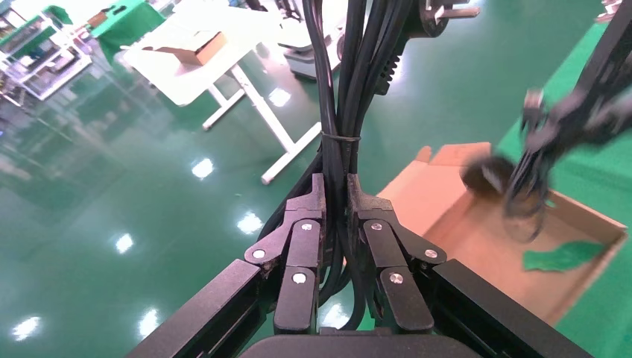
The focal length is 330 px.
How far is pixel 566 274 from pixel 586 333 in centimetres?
6.6

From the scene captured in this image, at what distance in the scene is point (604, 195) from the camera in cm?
43.9

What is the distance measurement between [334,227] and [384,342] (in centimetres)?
9.5

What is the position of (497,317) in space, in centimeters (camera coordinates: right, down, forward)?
(4.6, 3.4, 8.2)

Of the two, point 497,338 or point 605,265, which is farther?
point 605,265

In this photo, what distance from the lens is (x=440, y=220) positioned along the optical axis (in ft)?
1.510

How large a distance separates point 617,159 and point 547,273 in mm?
213

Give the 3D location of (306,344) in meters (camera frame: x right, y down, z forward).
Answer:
(-0.002, 0.035, 0.070)

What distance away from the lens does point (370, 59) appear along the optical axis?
0.444 ft

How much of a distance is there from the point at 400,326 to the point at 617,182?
0.536m

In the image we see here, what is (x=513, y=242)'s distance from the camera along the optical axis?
42.9cm

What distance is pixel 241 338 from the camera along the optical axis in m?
0.097

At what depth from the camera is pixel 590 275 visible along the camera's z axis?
36.5 centimetres

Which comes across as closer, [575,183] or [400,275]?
[400,275]

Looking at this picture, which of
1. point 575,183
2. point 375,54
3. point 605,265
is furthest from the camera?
point 575,183

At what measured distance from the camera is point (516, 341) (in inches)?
3.02

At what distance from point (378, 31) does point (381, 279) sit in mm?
96

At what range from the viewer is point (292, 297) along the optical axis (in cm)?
8.6

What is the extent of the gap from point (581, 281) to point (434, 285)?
1.275 ft

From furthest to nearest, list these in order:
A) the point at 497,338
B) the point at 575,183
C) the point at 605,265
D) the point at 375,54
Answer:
the point at 575,183
the point at 605,265
the point at 375,54
the point at 497,338

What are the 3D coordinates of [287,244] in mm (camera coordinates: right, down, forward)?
(-11, 22, 116)

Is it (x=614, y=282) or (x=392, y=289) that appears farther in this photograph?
(x=614, y=282)

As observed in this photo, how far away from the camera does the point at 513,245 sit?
42.7cm
